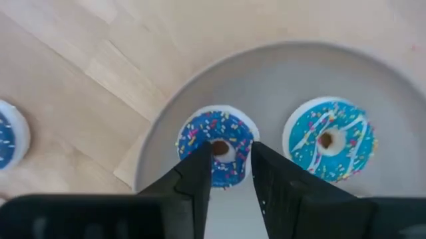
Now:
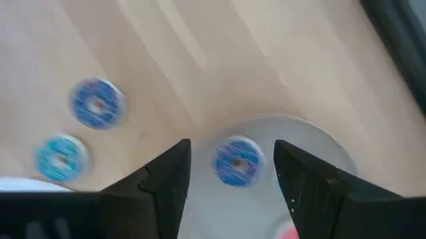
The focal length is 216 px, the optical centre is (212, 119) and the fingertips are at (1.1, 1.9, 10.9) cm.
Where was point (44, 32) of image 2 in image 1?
out of view
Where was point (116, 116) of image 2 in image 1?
[14, 146]
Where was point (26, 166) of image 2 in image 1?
out of view
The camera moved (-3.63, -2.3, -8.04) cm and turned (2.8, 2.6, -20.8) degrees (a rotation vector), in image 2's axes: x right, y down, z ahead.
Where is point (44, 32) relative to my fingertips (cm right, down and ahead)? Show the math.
In image 1: out of view, so can't triangulate
Depth by eye ≈ 21.3 cm
Right of the camera ≈ -16.8 cm
Down from the camera ≈ -8.8 cm
From the fingertips = (right, down, depth) - fingertips = (-16.8, -8.8, 21.3) - (1.1, 1.9, 10.9) = (-17.9, -10.7, 10.4) cm
Between the fingers? no
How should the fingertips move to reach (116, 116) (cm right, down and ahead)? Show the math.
In image 1: (14, 146)
Lens distortion: small
Corrected for the turn = (14, 146) rotated by (-2.8, -2.6, 20.8) degrees = (-3, 81)
Shift in x = -3 - 116 = -119 px
Pixels from centre = -3 - 212 = -215 px
Depth = (focal length * move right - pixels from centre * move ahead) / shift = (216 * (-3.63) - (-215) * (-8.04)) / (-119) = (-784.08 - 1728.6) / (-119) = -2512.68 / (-119) = 21.1 cm
Right of the camera = (x - centre x) * depth / focal length = (116 - 212) * 21.1 / 216 = -9.4 cm
Down from the camera = (y - centre y) * depth / focal length = (116 - 119) * 21.1 / 216 = -0.3 cm
From the fingertips = (right, down, depth) - fingertips = (-9.4, -0.3, 21.1) - (1.1, 1.9, 10.9) = (-10.5, -2.2, 10.2) cm
Between the fingers? no
